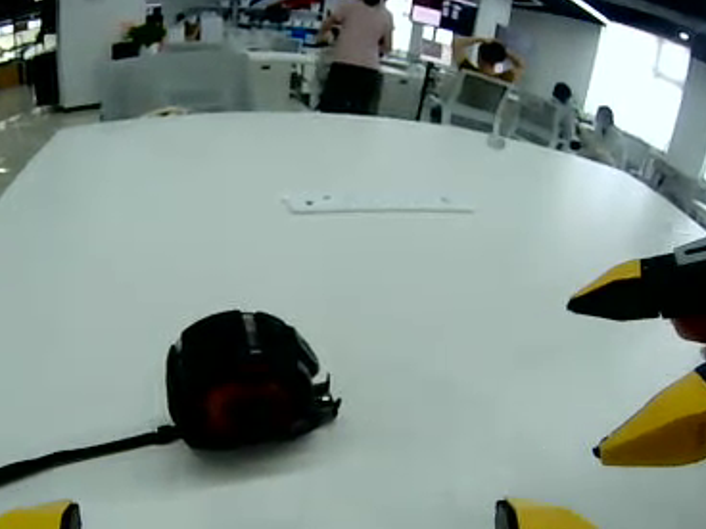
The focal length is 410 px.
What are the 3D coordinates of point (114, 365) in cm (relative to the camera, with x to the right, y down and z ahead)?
(-18.2, 7.4, 26.6)

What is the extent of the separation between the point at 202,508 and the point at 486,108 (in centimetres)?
328.6

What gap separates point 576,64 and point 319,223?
20.819ft

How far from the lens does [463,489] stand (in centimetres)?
23.4

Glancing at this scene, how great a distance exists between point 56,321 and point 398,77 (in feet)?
11.549

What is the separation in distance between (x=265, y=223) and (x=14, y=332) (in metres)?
0.311

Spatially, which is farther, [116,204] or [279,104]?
[279,104]

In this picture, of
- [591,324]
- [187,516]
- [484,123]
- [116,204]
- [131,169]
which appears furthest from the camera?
[484,123]

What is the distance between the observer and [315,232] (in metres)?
0.488

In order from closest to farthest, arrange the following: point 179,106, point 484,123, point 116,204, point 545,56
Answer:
point 116,204
point 179,106
point 484,123
point 545,56

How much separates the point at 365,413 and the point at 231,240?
10.11 inches

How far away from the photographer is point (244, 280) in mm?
385

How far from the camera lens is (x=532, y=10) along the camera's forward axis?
5587 mm

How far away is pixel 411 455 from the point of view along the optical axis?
0.253 meters

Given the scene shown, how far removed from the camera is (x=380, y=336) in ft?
1.148

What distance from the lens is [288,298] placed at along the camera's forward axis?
372 millimetres

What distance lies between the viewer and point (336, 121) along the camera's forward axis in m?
1.021

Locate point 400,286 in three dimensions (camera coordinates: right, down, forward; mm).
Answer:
(49, 22, 420)

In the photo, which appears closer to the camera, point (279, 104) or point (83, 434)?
point (83, 434)

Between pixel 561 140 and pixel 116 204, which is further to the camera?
pixel 561 140

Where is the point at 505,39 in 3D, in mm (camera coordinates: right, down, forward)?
(1729, -2501, 3774)

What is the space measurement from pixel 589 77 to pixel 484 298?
6.102m

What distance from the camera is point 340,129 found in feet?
3.144
